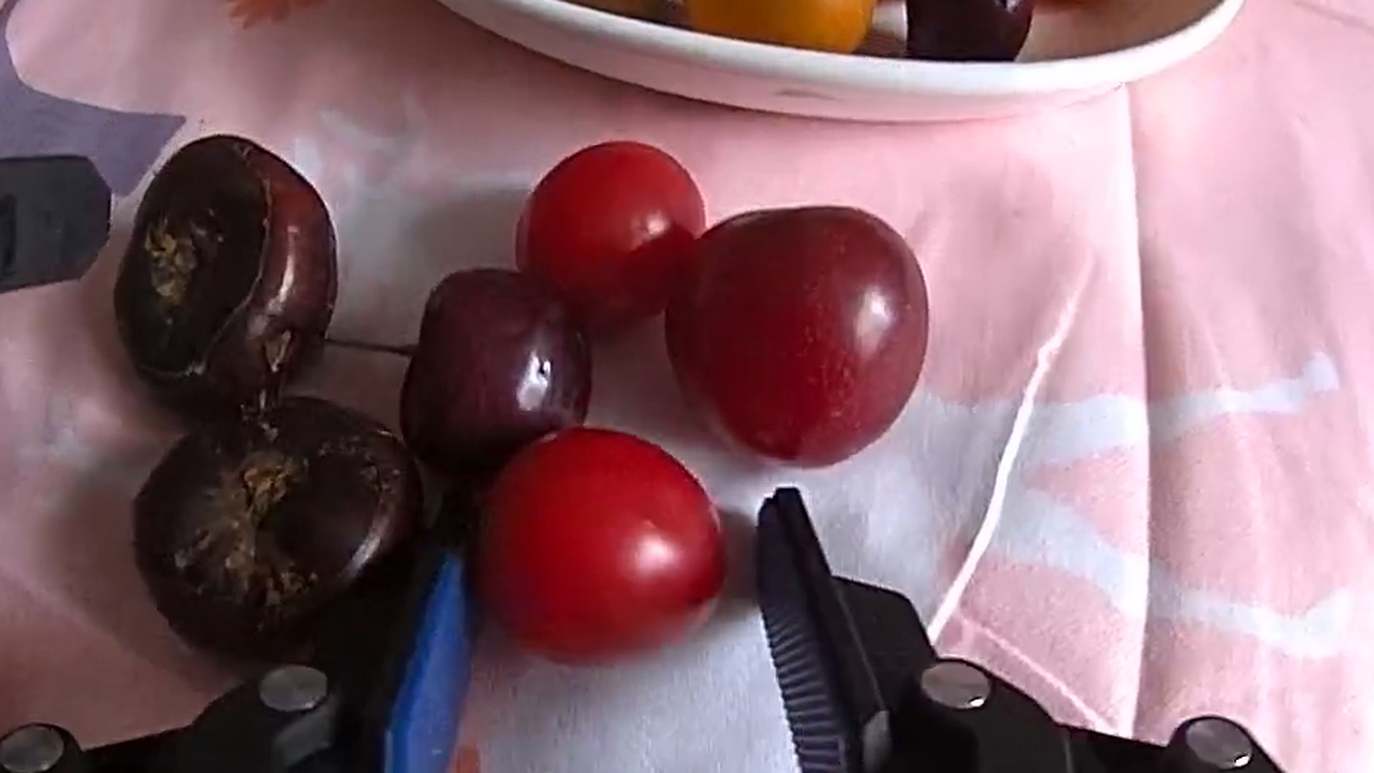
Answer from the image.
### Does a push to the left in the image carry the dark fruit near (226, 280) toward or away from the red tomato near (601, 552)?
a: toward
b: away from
b

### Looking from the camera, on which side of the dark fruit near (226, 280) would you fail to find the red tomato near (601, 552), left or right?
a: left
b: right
a

